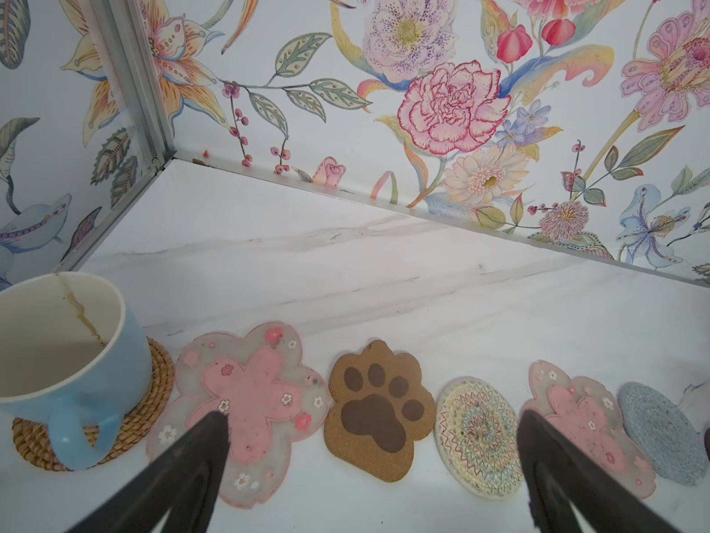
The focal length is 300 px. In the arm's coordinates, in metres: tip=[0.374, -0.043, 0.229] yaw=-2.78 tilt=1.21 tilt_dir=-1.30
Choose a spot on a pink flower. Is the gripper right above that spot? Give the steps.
Pink flower: pixel (250, 405)
Going straight down, the gripper lands at: (312, 505)
Offset right in the image ≈ -0.067 m
Offset up in the image ≈ 0.070 m
Image right, in the arm's axes = (cos(yaw), sin(yaw)) = (cos(-2.78), sin(-2.78)) = (-0.935, -0.354)
Image up, in the arm's axes = (-sin(yaw), cos(yaw)) = (0.354, -0.935)
Move = offset right × image right + offset up × image up = -0.067 × (-0.935, -0.354) + 0.070 × (0.354, -0.935) = (0.087, -0.042) m
Goal = tip + move = (0.374, -0.043) + (0.087, -0.042) = (0.461, -0.085) m
Length of the move = √(0.087² + (-0.042)²) = 0.097 m
Lined up (within 0.02 m)? 0.097 ≥ 0.02, so no
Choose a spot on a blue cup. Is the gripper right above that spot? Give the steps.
Blue cup: pixel (43, 341)
Going straight down, the gripper lands at: (312, 505)
Offset right in the image ≈ -0.217 m
Offset up in the image ≈ 0.085 m
Image right, in the arm's axes = (cos(yaw), sin(yaw)) = (cos(-2.78), sin(-2.78)) = (-0.935, -0.354)
Image up, in the arm's axes = (-sin(yaw), cos(yaw)) = (0.354, -0.935)
Move = offset right × image right + offset up × image up = -0.217 × (-0.935, -0.354) + 0.085 × (0.354, -0.935) = (0.233, -0.003) m
Goal = tip + move = (0.374, -0.043) + (0.233, -0.003) = (0.607, -0.046) m
Length of the move = √(0.233² + (-0.003)²) = 0.233 m
Lined up (within 0.02 m)? 0.233 ≥ 0.02, so no
